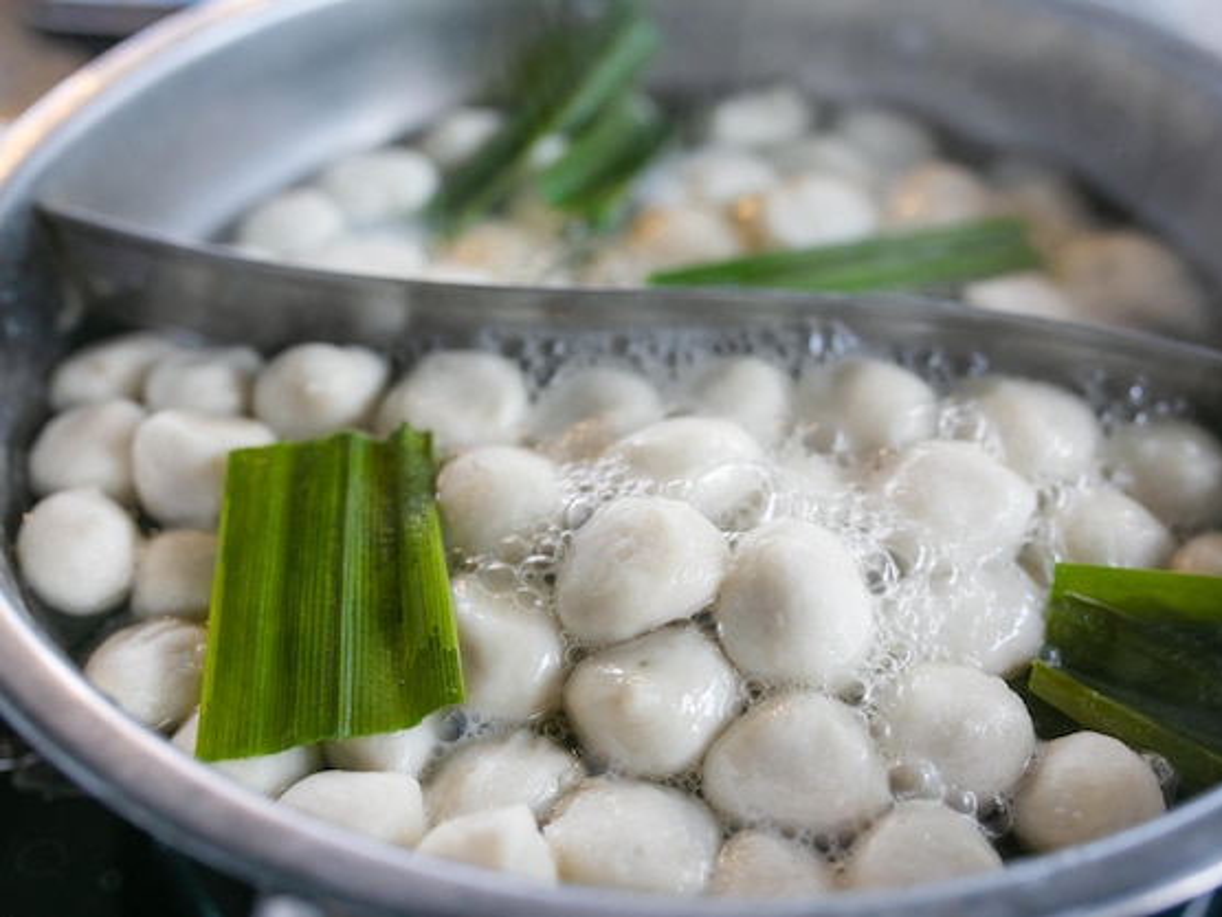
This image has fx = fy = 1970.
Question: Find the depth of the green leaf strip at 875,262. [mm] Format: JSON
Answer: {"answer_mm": 474}

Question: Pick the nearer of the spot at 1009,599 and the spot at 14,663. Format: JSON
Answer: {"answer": "spot at 14,663"}

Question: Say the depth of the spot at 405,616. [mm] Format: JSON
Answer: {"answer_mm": 364}

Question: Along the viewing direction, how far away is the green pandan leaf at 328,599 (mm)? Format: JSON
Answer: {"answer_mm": 369}

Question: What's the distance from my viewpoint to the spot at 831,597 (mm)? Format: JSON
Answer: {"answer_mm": 361}

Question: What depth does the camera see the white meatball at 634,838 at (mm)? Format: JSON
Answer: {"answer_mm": 336}

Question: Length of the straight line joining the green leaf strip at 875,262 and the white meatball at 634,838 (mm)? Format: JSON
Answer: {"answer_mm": 186}

